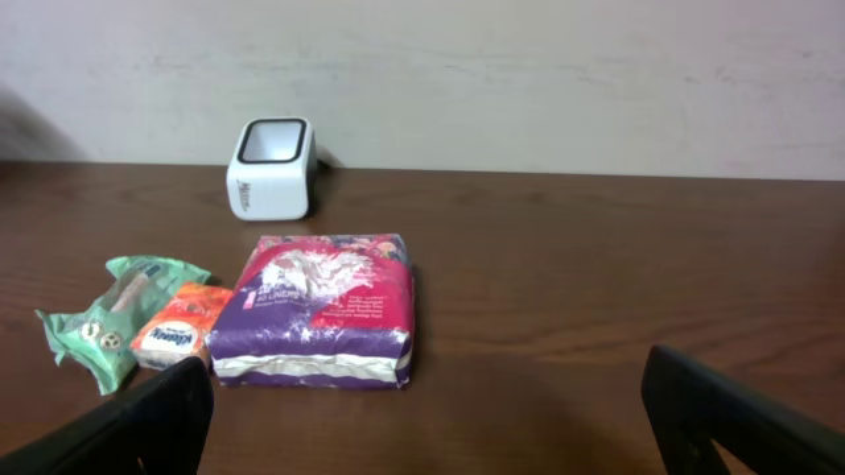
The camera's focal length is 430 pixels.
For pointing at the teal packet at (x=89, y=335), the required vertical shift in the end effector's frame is down.
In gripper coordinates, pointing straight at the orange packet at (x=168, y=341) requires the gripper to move down.
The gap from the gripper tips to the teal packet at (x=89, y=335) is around 297 mm.
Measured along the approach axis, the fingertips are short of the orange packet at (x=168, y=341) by 158 mm.
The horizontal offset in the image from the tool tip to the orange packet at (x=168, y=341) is 169 mm left.
